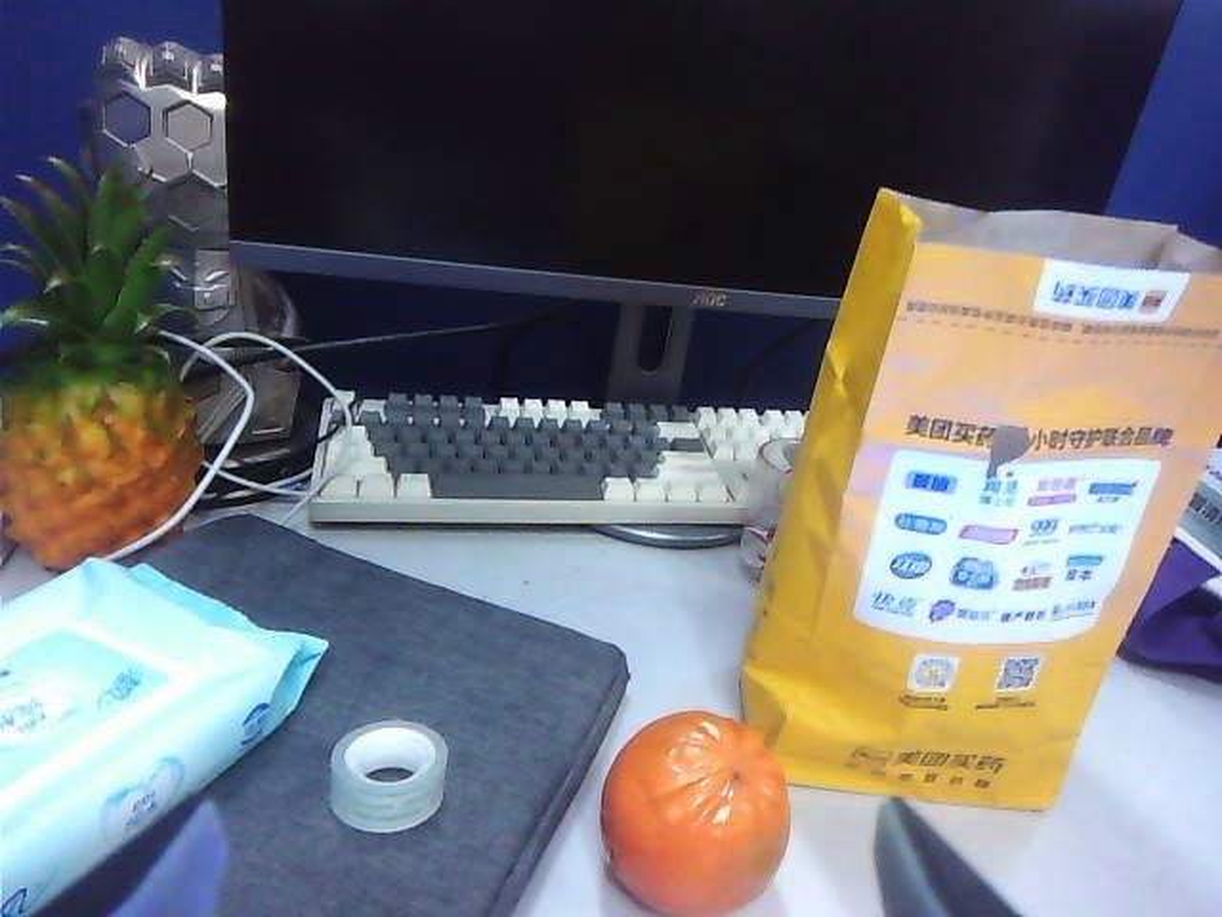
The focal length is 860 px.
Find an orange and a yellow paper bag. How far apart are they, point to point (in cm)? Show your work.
Orange: at (694, 810), depth ≈ 32.8 cm
Yellow paper bag: at (984, 518), depth ≈ 34.5 cm
Difference across the image ≈ 16.0 cm
Depth difference = 34.5 - 32.8 = 1.7 cm
Straight-line distance = √(difference across the image² + depth difference²) = √(16.0² + 1.7²) = 16.1 cm
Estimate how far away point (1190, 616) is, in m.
0.567
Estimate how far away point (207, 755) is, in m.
0.332
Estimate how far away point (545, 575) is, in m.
0.573
